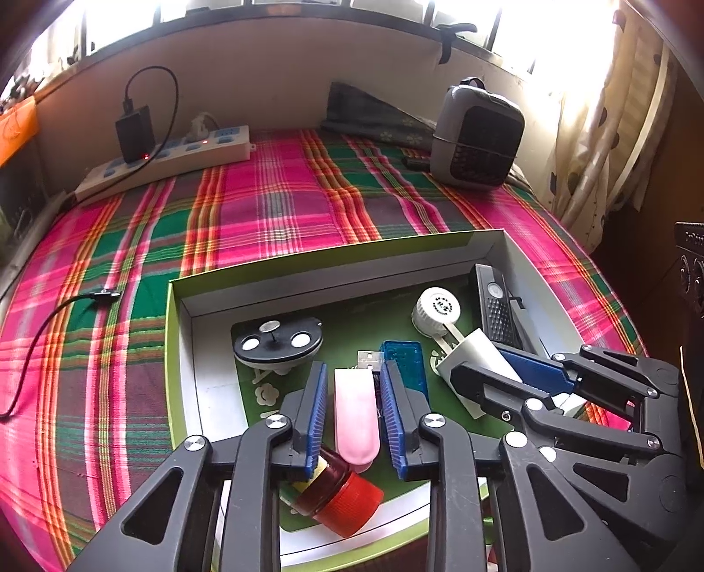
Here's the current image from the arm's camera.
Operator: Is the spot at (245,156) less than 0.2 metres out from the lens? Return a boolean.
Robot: false
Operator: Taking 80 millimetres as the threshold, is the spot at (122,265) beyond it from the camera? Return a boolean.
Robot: true
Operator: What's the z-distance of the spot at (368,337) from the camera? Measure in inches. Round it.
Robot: 6 inches
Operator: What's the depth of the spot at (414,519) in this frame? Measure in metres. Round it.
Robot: 0.10 metres
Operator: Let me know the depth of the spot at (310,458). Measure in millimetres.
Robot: 69 millimetres
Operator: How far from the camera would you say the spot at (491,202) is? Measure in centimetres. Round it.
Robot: 30 centimetres
